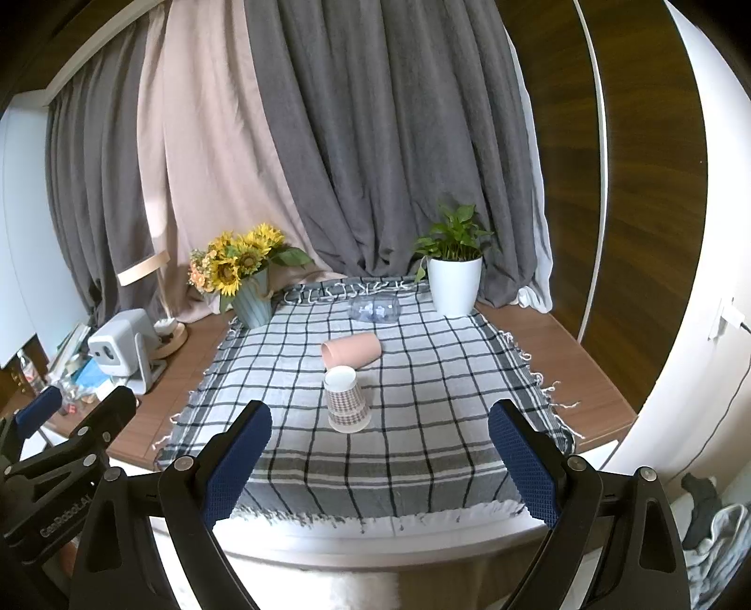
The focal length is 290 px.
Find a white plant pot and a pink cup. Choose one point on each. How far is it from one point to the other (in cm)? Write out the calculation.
White plant pot: at (455, 282), depth ≈ 65.5 cm
Pink cup: at (358, 350), depth ≈ 54.8 cm
Difference across the image ≈ 26.1 cm
Depth difference = 65.5 - 54.8 = 10.7 cm
Total distance = √(difference across the image² + depth difference²) = √(26.1² + 10.7²) = 28.2 cm
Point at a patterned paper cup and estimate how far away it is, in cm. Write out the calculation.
Location: (348, 407)
Edges: (326, 402), (364, 396)
Size in the image = √((364 - 326)² + (402 - 396)²) = 38 px
True size ≈ 5.6 cm
Depth = focal length · true size / size in the image = 290 · 5.6 / 38 = 42.7 cm
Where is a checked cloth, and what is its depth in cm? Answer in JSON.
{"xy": [426, 454], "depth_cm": 38.3}
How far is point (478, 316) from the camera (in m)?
0.687
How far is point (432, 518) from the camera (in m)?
0.425
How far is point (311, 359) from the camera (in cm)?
61.4
